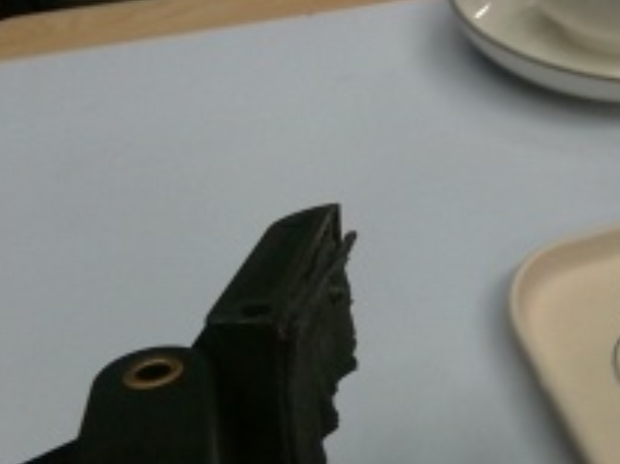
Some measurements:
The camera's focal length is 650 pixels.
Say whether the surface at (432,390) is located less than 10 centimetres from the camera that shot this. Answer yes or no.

no

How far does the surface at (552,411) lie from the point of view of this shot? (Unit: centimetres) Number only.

20.2

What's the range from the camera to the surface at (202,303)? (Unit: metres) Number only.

0.253

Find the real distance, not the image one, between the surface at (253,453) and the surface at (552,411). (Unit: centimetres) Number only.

15.3

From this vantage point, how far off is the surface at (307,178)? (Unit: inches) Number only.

11.7

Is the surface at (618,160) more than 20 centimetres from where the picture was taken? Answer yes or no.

yes

